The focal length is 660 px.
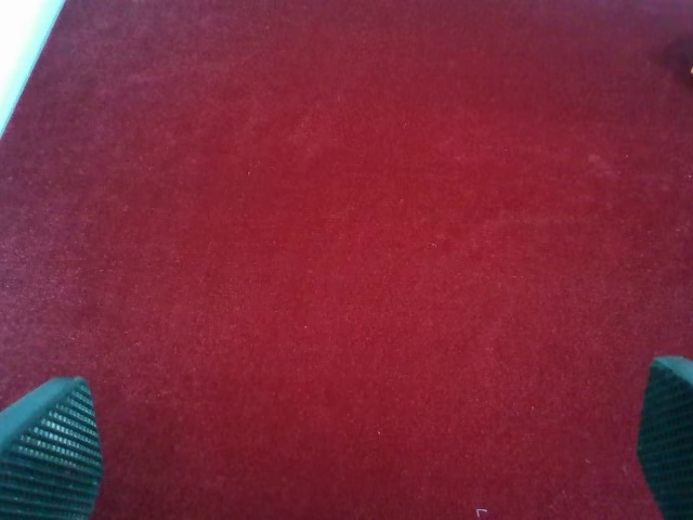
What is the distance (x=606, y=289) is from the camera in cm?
42.5

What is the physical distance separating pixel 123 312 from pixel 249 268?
8.0cm

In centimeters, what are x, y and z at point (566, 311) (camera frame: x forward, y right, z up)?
(41.5, 13.6, -3.1)

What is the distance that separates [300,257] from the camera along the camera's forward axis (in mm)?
429

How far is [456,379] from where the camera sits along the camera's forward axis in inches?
15.19

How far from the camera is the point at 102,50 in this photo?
533 mm

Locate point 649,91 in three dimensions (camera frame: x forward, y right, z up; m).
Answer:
(0.533, 0.239, 0.136)

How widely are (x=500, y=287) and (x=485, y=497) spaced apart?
0.434 feet

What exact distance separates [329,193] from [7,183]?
0.219 meters

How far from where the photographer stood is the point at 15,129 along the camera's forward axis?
48.2 centimetres

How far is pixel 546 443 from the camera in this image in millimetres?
367

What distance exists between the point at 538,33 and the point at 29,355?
0.463 metres

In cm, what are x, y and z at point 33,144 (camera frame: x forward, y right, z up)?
(47.4, -22.5, 8.3)

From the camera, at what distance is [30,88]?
1.659ft

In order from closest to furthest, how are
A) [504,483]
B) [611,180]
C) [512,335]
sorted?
1. [504,483]
2. [512,335]
3. [611,180]

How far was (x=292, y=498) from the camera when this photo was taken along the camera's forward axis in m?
0.345

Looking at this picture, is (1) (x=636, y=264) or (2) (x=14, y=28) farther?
(2) (x=14, y=28)

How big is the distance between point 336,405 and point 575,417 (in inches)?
5.33

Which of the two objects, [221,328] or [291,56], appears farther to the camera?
[291,56]

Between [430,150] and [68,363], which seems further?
[430,150]

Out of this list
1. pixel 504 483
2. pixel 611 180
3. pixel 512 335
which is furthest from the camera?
pixel 611 180

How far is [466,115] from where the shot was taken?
508mm

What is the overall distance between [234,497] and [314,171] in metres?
0.228
